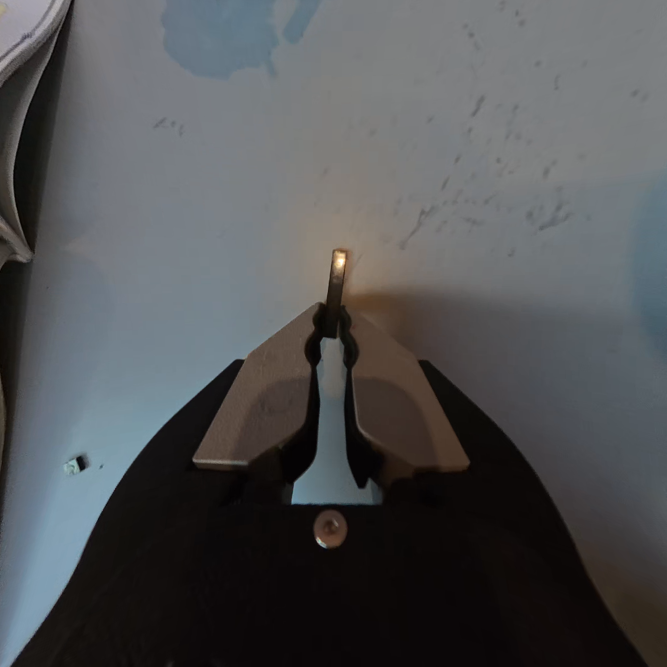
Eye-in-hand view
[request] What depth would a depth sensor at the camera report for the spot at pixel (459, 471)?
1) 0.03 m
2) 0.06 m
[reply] 2
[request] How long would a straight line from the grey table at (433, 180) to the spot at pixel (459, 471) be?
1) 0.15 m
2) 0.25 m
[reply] 1
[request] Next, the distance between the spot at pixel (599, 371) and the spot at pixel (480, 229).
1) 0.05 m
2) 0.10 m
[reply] 2
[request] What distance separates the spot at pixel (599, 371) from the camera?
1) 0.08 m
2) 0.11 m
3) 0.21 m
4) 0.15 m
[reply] 4
